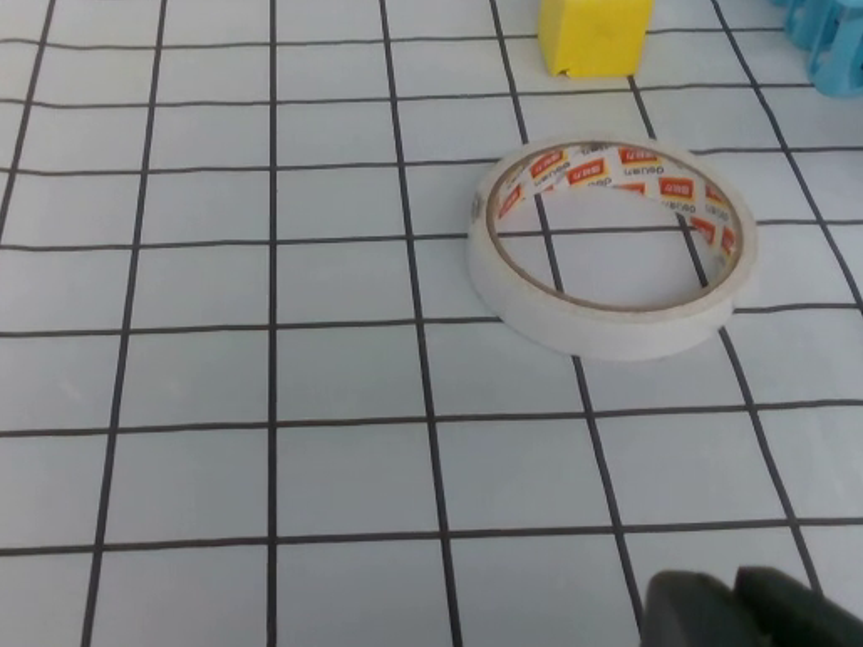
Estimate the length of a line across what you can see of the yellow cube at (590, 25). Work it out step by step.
Physical span ≈ 4.6 cm
Edges: (540, 25), (647, 25)
Apparent span = 647 − 540 = 107 px
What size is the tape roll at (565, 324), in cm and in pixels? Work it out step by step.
Physical span ≈ 9.4 cm
Edges: (470, 234), (754, 263)
Apparent span = √((754 − 470)² + (263 − 234)²) = 285 px
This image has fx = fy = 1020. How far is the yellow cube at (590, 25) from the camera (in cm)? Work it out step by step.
Distance from the camera = focal length × physical span ÷ apparent span = 1020 × 4.6 ÷ 107 = 43.9 cm
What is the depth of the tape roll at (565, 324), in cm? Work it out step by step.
Distance from the camera = focal length × physical span ÷ apparent span = 1020 × 9.4 ÷ 285 = 33.6 cm
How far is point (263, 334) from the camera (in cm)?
34.8
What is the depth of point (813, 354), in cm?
34.0
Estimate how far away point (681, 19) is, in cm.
47.0
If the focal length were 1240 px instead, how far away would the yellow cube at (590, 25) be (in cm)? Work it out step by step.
Distance from the camera = focal length × physical span ÷ apparent span = 1240 × 4.6 ÷ 107 = 53.3 cm
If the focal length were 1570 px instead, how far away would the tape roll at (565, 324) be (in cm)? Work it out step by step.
Distance from the camera = focal length × physical span ÷ apparent span = 1570 × 9.4 ÷ 285 = 51.8 cm
